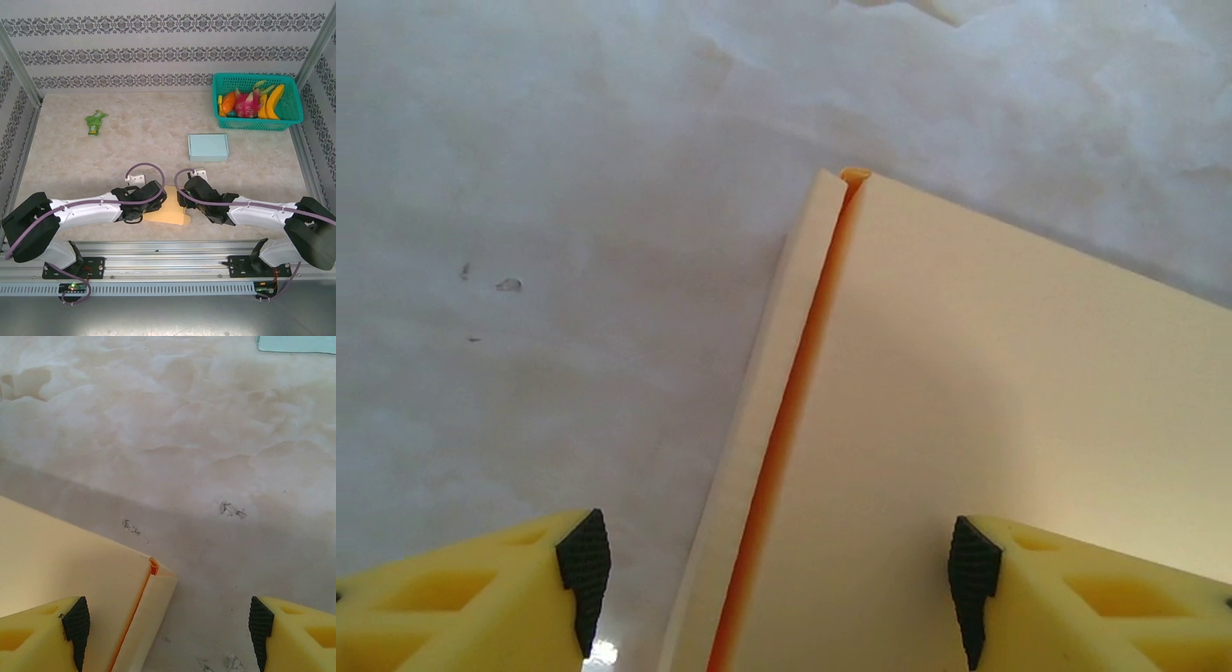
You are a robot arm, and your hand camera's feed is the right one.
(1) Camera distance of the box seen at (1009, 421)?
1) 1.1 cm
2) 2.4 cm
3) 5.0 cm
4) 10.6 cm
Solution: 4) 10.6 cm
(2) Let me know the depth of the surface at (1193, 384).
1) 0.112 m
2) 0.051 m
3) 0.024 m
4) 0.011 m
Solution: 1) 0.112 m
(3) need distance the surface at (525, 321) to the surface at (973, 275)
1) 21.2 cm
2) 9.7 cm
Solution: 2) 9.7 cm
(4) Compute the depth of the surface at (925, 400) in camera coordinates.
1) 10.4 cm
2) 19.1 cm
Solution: 1) 10.4 cm
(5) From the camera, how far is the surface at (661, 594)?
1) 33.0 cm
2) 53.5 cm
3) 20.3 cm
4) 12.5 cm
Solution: 4) 12.5 cm
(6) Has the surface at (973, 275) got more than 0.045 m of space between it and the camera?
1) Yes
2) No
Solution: 1) Yes
